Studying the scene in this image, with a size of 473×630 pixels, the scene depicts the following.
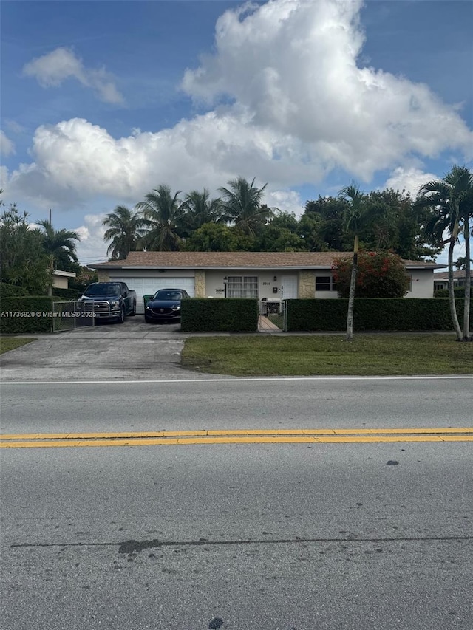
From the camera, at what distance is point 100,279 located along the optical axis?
27.5 m

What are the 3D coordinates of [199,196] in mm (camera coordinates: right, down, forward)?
(-3303, -10744, 43094)

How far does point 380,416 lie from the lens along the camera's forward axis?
686 centimetres

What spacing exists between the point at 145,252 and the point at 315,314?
15.6 metres

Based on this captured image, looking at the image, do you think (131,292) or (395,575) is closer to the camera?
(395,575)

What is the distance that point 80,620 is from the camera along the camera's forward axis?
8.84ft

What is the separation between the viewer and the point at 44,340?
16.7m

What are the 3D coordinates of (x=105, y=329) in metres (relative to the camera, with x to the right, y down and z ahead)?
(-5.48, 0.62, 19.92)

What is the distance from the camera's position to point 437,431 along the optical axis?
6.03 meters

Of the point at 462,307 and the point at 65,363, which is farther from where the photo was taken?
the point at 462,307

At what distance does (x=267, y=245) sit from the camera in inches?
1478

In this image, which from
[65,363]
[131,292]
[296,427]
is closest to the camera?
[296,427]

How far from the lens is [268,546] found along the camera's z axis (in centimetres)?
343

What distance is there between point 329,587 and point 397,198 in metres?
48.3

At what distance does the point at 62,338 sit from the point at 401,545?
622 inches

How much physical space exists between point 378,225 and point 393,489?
1400 cm

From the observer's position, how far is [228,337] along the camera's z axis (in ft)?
55.2

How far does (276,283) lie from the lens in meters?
28.4

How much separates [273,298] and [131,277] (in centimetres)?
841

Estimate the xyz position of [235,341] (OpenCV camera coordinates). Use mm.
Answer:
(-37, 891, 15984)

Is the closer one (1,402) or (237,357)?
(1,402)

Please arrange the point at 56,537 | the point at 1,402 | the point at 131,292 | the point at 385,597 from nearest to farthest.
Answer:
the point at 385,597, the point at 56,537, the point at 1,402, the point at 131,292

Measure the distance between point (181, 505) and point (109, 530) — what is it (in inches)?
25.1
